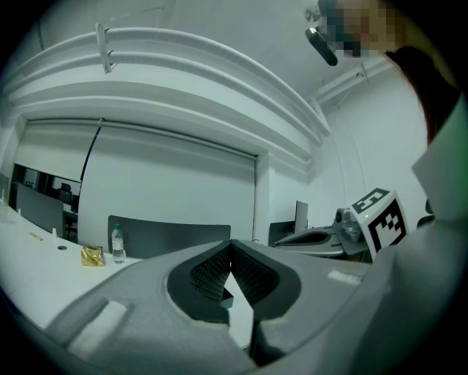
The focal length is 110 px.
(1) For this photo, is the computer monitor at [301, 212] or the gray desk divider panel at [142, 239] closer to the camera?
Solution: gray desk divider panel
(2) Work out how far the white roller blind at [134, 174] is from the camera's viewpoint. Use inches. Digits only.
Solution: 29.6
